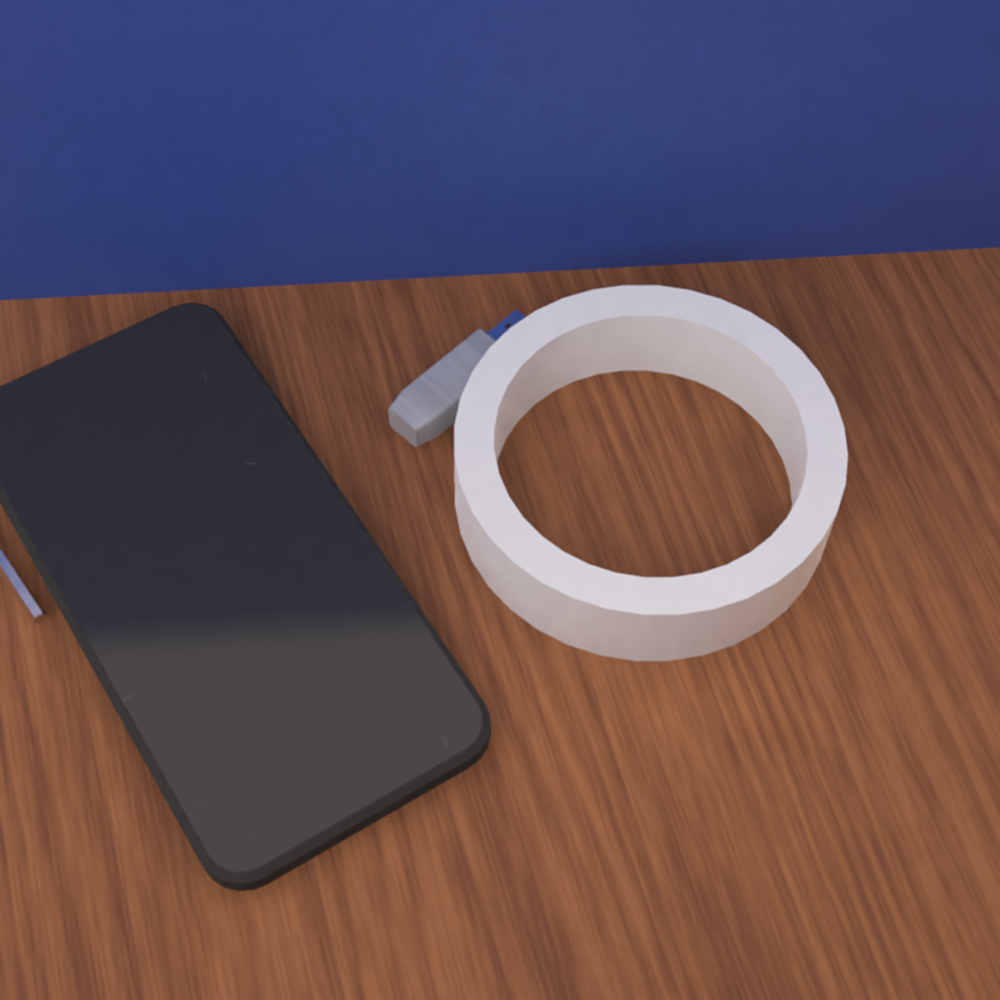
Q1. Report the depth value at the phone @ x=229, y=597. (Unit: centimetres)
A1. 41.3 cm

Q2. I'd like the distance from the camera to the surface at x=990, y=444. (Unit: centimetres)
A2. 44.8 cm

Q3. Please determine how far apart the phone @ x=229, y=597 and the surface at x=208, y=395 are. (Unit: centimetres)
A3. 5.9 cm

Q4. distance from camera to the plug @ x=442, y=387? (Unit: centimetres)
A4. 44.2 cm

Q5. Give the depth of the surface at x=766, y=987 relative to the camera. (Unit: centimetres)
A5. 37.4 cm

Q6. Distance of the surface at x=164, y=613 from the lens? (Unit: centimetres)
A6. 41.0 cm

